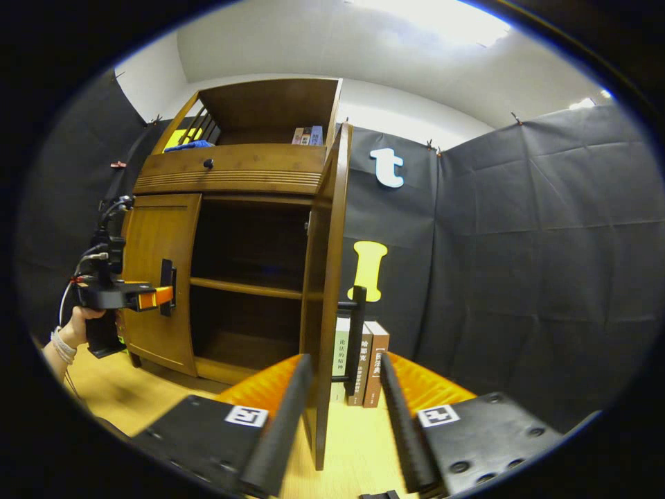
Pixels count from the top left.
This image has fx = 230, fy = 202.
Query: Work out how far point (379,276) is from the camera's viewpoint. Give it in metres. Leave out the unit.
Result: 1.039
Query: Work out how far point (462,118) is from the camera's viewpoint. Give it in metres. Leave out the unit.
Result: 1.822
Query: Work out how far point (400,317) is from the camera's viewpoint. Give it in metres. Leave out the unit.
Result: 1.043
